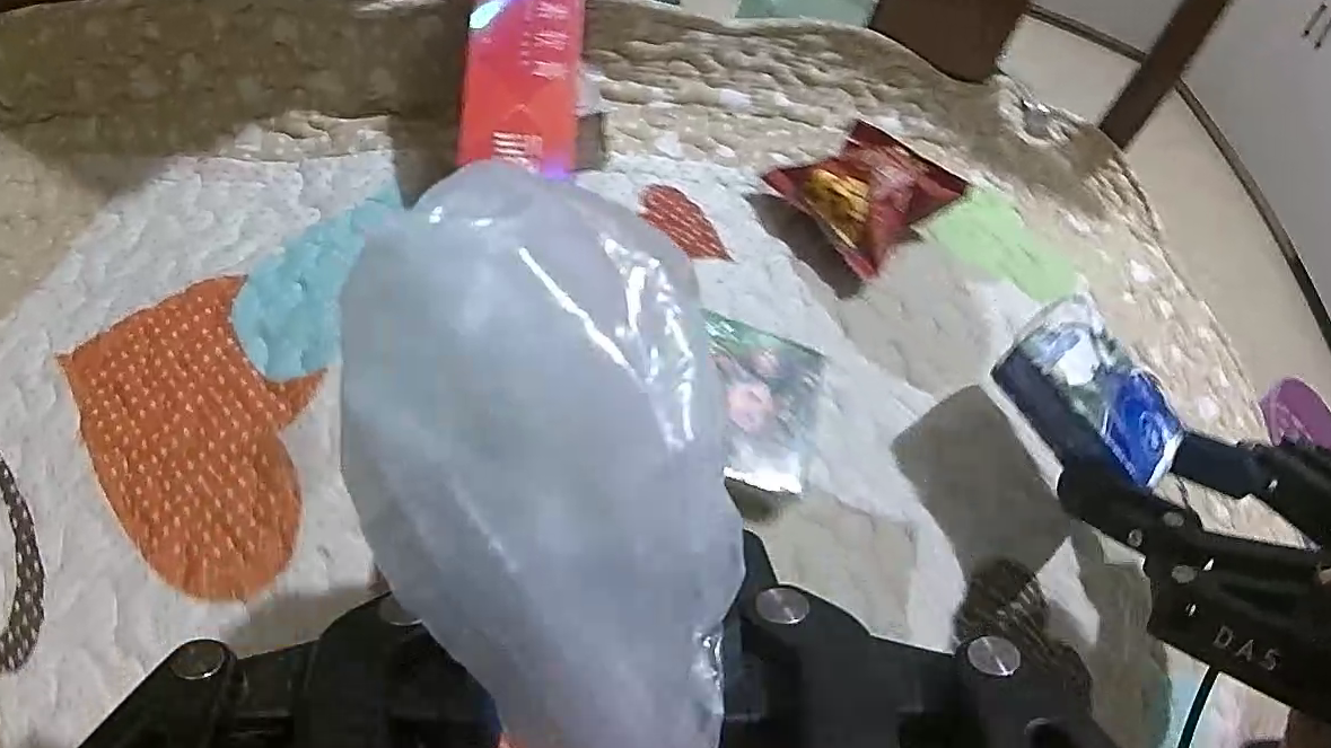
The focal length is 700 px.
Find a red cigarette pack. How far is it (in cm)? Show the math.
Position in the image: (520, 85)
Endpoints: (468, 37), (580, 46)
Apparent size = √((580 − 468)² + (46 − 37)²) = 112 px
Actual size ≈ 4.0 cm
Depth = focal length × actual size / apparent size = 700 × 4.0 / 112 = 25.0 cm
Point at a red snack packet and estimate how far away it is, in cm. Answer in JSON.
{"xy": [872, 187], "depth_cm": 27.5}
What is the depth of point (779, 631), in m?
0.07
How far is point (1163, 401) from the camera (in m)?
0.18
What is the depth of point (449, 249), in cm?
7.1
